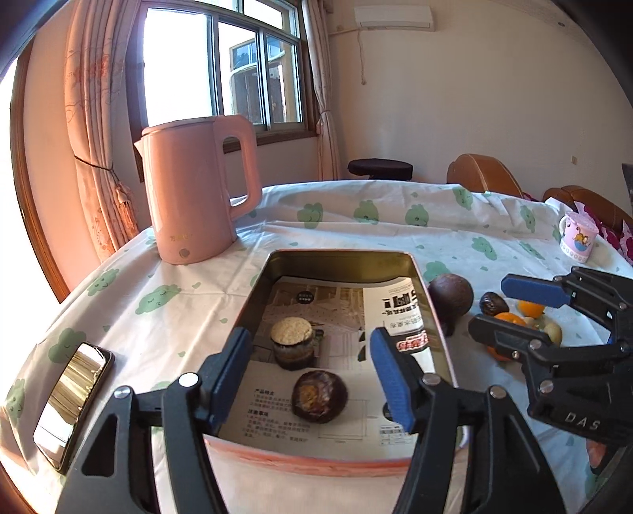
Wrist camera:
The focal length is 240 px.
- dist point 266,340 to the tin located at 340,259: 11.3 cm.
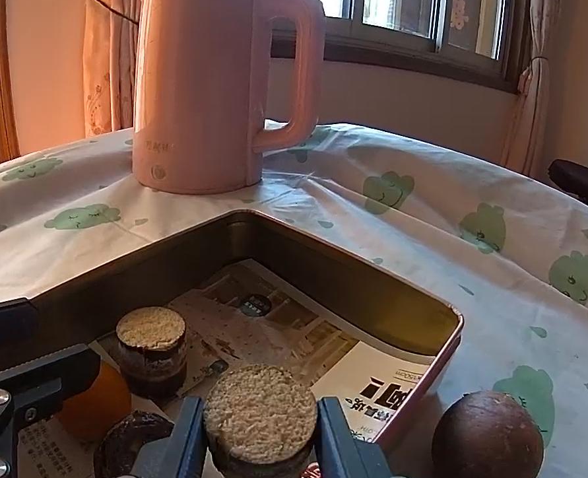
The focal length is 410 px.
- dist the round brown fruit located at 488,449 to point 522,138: 229.7 cm.
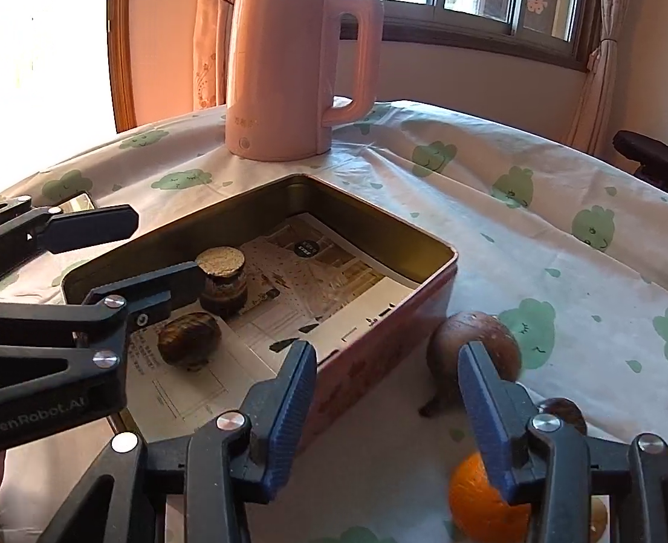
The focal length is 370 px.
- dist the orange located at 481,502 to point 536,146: 36.2 cm.
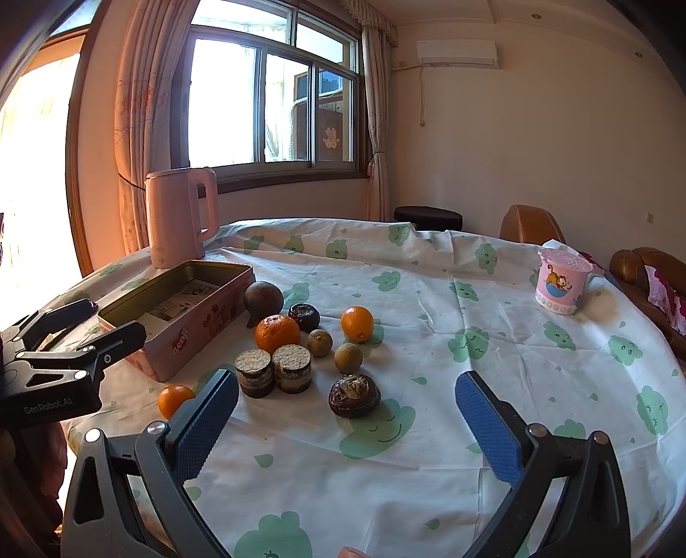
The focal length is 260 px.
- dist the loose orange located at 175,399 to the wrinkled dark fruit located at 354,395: 14.1 cm.
